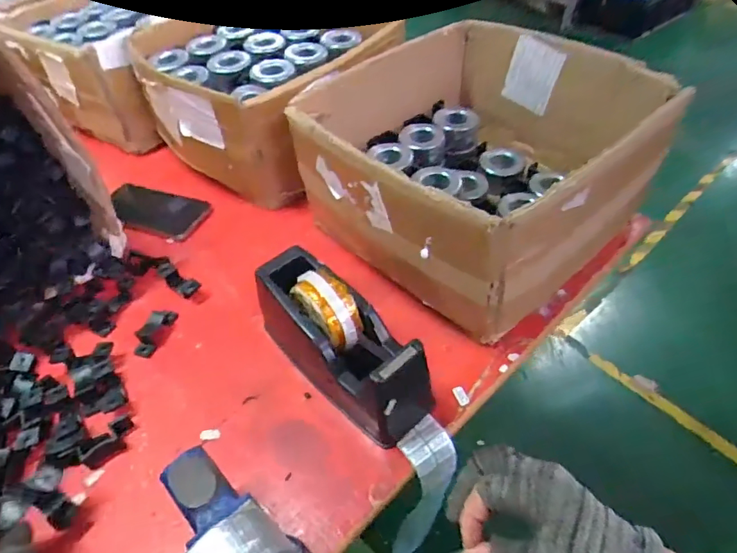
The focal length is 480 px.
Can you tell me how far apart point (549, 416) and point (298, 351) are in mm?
1246

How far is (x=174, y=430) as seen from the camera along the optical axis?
0.484 metres

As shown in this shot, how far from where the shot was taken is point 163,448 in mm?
470

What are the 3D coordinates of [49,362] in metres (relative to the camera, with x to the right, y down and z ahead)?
(-0.347, 0.094, 0.527)

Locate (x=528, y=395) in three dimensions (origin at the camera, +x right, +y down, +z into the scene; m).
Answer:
(0.511, 0.381, 1.551)

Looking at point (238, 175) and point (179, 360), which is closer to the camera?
point (179, 360)

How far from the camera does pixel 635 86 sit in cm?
52.0

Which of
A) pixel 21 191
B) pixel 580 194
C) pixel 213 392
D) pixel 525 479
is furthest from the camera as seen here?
pixel 21 191

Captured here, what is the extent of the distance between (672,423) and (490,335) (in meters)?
1.236

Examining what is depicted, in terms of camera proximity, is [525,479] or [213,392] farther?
[213,392]

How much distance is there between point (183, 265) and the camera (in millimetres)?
642

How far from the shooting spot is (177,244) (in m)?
0.665

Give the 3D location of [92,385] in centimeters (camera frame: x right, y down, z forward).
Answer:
(-29.1, 11.5, 51.1)

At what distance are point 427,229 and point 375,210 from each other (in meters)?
0.067

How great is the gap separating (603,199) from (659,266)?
1.091 meters

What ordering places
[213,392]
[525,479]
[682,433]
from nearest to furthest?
[525,479], [213,392], [682,433]

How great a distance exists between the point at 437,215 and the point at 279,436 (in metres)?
0.258

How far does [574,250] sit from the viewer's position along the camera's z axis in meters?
0.497

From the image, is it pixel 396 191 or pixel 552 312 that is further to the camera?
pixel 552 312

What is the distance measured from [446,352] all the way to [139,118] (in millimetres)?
625

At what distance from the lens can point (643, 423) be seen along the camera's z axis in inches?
54.97

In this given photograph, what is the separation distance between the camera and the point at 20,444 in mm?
456

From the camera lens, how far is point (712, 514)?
1.221 metres
